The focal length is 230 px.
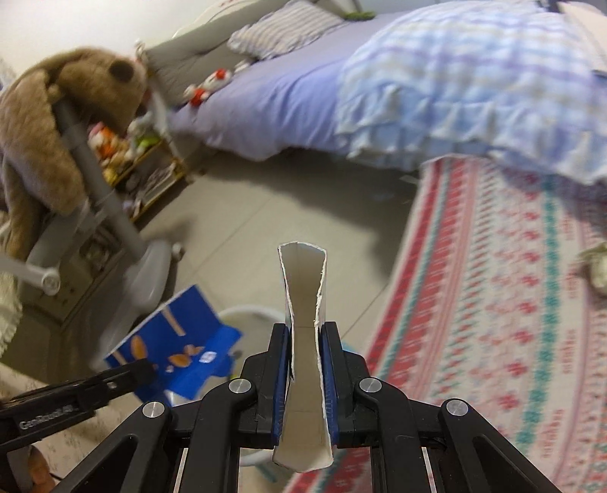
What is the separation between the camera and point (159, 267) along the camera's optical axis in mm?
850

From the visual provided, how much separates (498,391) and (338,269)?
56.8 centimetres

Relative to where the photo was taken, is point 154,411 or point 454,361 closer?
point 154,411

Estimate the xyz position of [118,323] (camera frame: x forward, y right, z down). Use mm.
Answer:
(699, -628, 251)

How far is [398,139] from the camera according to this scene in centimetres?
36.1

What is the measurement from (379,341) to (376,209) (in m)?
0.64

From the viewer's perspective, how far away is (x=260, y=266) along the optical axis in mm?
823

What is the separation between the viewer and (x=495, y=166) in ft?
0.80

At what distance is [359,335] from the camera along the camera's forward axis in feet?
1.84

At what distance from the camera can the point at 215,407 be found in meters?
0.06

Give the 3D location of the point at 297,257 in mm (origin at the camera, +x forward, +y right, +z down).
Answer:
(118, -1, 3)

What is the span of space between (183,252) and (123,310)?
390mm

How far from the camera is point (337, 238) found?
776 millimetres

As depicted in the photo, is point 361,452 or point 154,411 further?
point 361,452

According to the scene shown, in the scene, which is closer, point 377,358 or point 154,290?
point 377,358

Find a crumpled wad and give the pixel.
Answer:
(598, 265)

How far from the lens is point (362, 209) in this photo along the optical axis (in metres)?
0.81

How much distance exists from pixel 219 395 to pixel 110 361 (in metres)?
0.12
